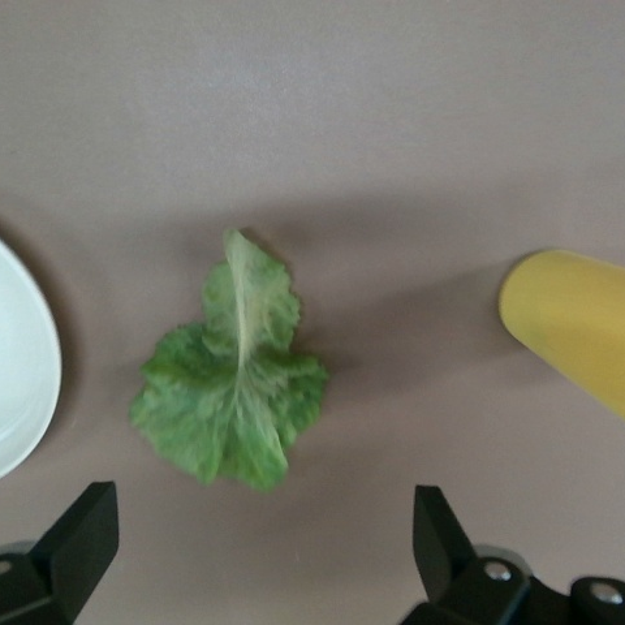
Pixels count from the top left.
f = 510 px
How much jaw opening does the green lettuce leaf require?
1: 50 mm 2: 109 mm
2
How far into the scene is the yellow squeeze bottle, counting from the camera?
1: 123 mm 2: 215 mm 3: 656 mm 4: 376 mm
2
